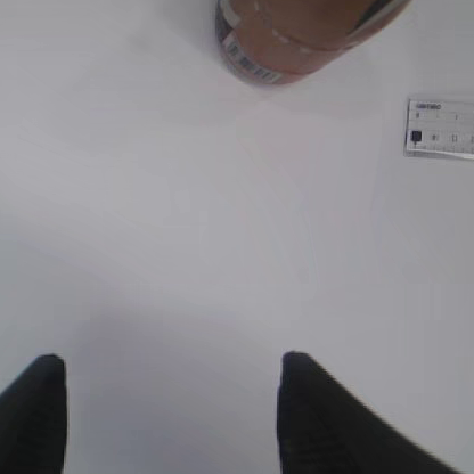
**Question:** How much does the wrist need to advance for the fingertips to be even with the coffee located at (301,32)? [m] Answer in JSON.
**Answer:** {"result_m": 0.109}

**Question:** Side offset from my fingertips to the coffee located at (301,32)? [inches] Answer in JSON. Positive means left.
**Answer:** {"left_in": -1.8}

